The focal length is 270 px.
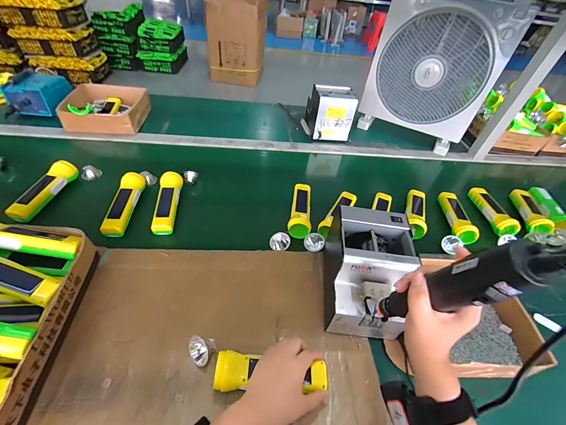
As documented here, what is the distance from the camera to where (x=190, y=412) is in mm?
387

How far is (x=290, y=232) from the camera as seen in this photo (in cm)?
61.3

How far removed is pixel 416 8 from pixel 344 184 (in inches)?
25.31

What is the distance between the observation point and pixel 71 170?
0.658 meters

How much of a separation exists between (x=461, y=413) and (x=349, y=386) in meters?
0.172

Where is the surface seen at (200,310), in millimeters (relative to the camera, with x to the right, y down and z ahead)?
(-148, 175, 487)

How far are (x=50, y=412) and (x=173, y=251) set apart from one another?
285mm

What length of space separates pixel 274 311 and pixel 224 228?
61.3 cm

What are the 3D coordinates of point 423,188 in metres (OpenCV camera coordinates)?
(0.546, -0.095, 1.060)

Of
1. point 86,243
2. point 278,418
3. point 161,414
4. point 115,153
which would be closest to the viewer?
point 278,418

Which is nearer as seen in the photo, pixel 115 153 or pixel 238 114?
pixel 115 153

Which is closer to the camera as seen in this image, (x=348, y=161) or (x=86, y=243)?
(x=86, y=243)

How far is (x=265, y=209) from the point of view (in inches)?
42.72

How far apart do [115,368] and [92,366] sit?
3.3 cm

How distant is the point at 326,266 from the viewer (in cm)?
57.1

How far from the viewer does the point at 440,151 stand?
0.937 metres

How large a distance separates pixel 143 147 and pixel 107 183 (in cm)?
14.5

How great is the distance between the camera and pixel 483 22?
0.735 m

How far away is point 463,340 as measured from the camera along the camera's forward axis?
1.596ft

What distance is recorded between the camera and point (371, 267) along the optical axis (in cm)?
42.6

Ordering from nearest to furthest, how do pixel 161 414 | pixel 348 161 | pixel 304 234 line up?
1. pixel 161 414
2. pixel 304 234
3. pixel 348 161

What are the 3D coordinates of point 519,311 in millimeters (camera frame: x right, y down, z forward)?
(413, 172, 477)

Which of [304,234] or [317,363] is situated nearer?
[317,363]
